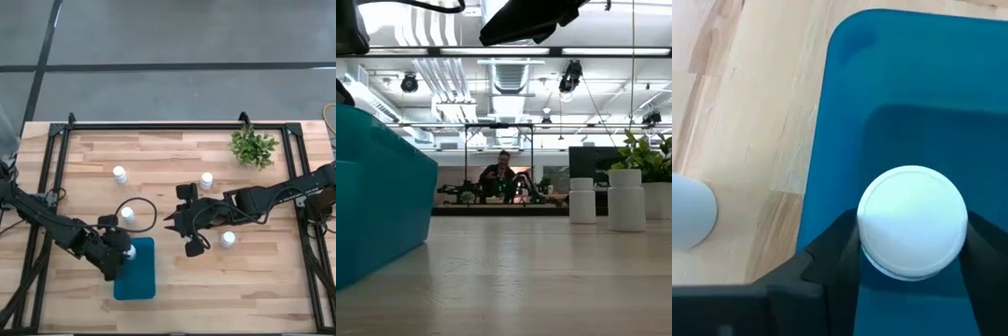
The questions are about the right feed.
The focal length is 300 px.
How far does the camera sit from the white pill bottle seen at 914,222 in centimeters? Leave out the unit.
9.9
To get the tool pointing straight at the white pill bottle seen at 914,222, which way do I go and by how much in centimeters? Leave out the unit. Count right and down as positive.
0.0, -0.6
